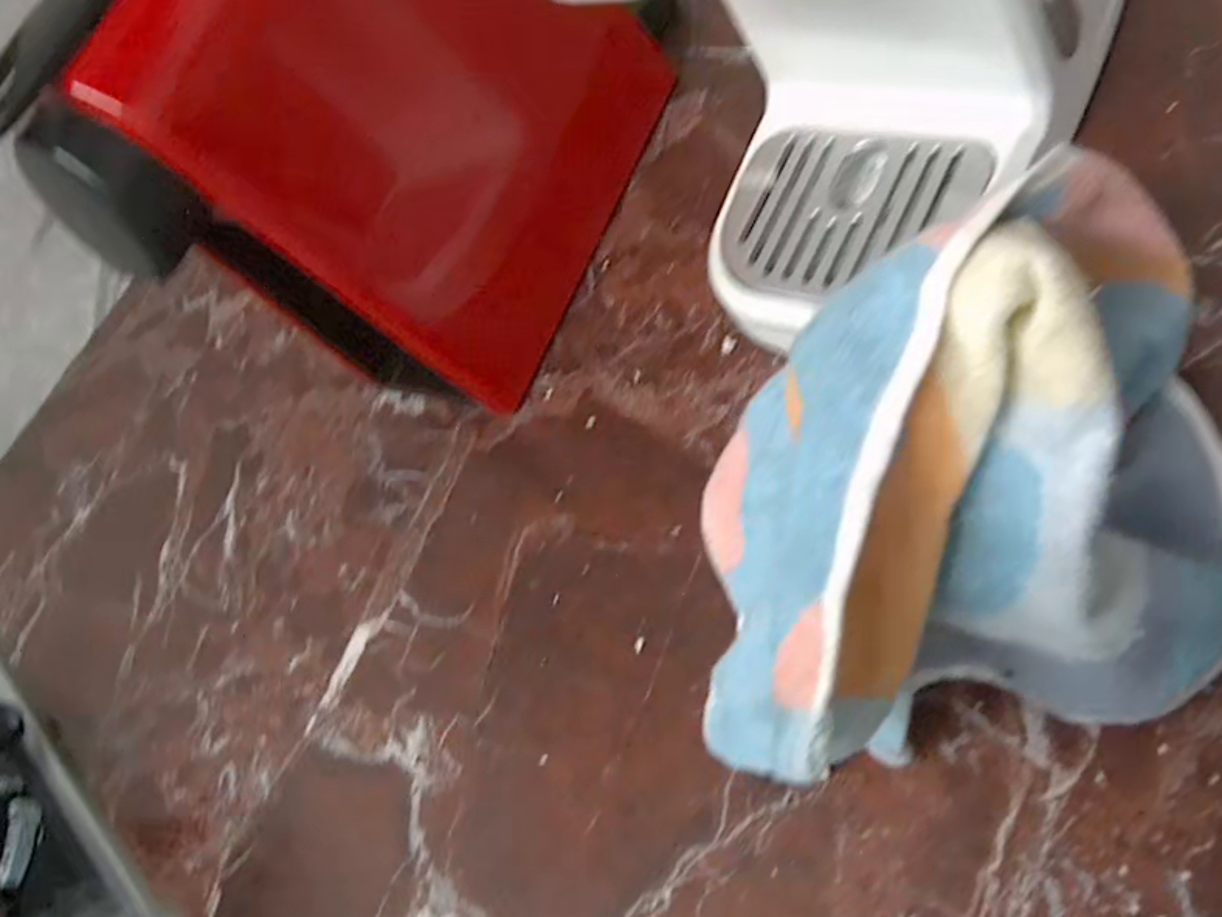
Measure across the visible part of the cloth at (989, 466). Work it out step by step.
Real size ≈ 14.5 cm
Edge pixels: (708, 545), (1202, 408)
Size in the image = √((1202 - 708)² + (545 - 408)²) = 513 px
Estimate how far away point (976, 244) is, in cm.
24.6
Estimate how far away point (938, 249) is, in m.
0.250
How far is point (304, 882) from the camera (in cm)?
38.9
